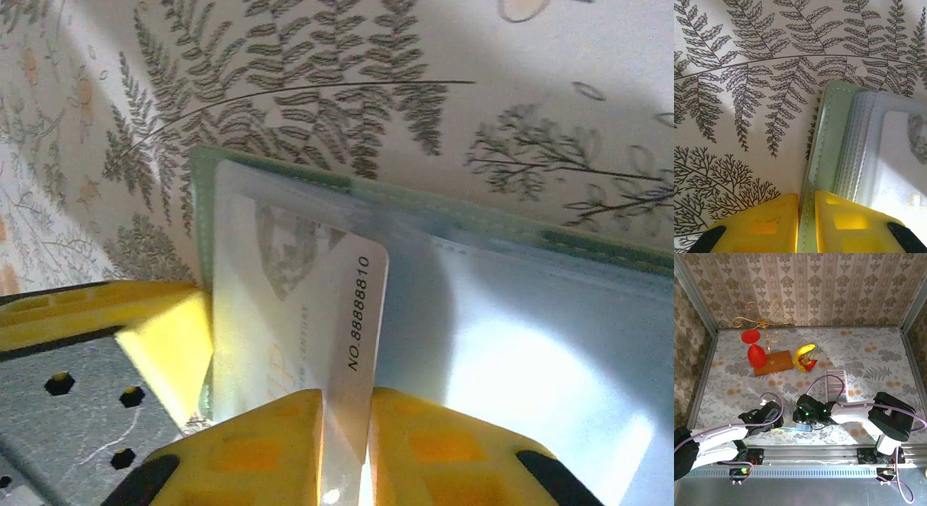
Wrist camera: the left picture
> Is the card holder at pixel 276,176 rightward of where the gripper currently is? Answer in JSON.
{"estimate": false}
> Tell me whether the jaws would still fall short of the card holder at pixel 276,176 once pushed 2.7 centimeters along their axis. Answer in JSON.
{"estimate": true}
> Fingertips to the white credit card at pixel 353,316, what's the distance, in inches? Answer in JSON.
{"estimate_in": 0.9}
